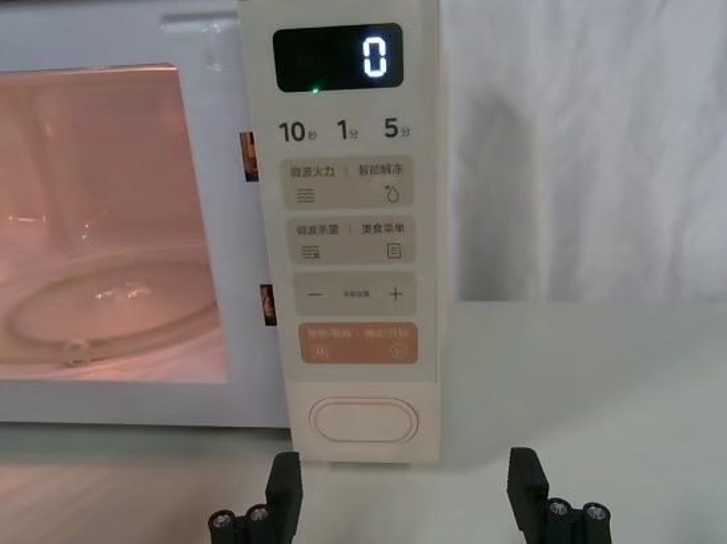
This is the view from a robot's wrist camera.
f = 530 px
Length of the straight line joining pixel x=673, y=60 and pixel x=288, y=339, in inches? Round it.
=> Straight line: 18 in.
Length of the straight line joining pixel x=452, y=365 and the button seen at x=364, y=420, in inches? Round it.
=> Straight line: 6 in.
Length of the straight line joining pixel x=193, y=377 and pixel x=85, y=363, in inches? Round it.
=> Straight line: 3 in.
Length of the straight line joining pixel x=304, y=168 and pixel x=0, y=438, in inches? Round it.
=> Straight line: 11 in.
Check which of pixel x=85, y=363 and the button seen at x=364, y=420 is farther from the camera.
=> That would be pixel x=85, y=363.
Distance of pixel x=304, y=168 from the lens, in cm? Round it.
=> Roughly 23 cm from the viewpoint.
